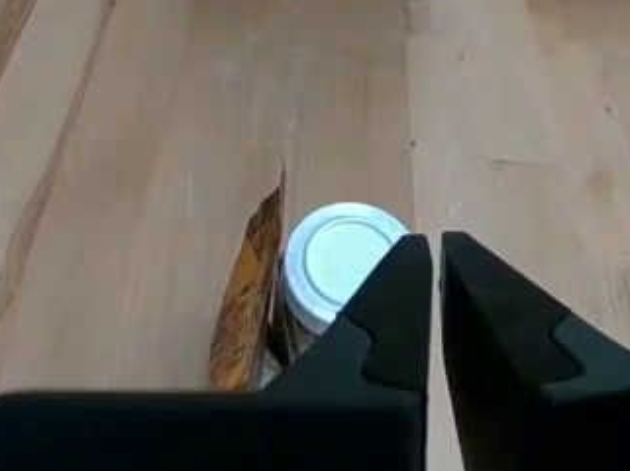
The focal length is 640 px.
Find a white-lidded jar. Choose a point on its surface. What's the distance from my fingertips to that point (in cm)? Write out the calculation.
Where the fingertips would meet: pixel (432, 259), depth ≈ 10.9 cm
White-lidded jar: pixel (336, 265), depth ≈ 20.0 cm
Ahead = object depth − fingertip depth = 20.0 − 10.9 = 9.1 cm
Right of the fingertips ≈ -2.1 cm
Down from the fingertips ≈ 1.7 cm
Total distance = √(ahead² + right² + down²) = √(9.1² + (-2.1)² + 1.7²) = 9.5 cm
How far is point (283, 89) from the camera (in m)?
0.382
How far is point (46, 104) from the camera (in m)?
0.348
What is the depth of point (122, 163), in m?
0.334
